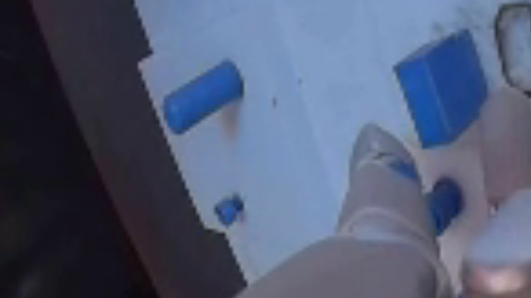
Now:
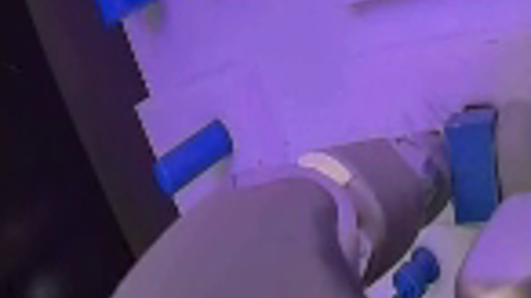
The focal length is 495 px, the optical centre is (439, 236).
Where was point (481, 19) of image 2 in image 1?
out of view
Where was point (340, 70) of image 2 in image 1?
out of view
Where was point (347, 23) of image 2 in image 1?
out of view
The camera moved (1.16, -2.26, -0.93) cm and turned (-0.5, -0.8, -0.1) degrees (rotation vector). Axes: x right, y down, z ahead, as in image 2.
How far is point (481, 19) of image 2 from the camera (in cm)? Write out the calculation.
Match in image 1: out of view, so can't triangulate
Estimated depth: about 13.2 cm
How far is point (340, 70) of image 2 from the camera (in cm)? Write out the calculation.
Match in image 1: out of view, so can't triangulate
Estimated depth: about 17.6 cm
